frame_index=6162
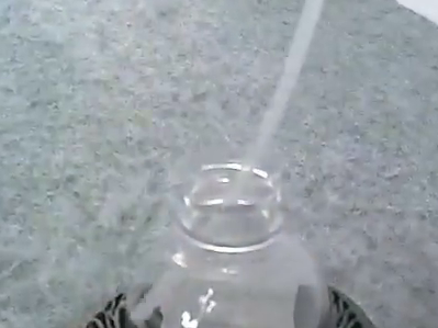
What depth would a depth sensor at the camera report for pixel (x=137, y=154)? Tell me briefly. 29.3cm or so.
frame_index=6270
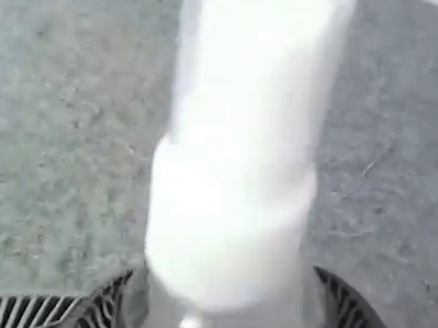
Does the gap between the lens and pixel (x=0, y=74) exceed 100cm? no
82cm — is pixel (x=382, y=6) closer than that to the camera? yes
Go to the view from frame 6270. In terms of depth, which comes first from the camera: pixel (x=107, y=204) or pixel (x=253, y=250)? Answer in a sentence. Pixel (x=253, y=250) is closer to the camera.
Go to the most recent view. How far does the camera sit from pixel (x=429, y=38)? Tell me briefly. 48.2cm or so.
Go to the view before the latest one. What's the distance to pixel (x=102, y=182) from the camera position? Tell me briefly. Maybe 27.7cm.
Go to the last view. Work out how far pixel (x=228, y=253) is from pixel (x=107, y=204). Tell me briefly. Best guess: 27.1cm.
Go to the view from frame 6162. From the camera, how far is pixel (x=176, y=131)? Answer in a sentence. Its depth is about 30.9cm.
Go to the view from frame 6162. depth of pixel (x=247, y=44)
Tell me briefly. Estimated at 37.3cm.
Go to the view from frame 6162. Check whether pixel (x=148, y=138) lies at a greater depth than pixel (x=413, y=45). no
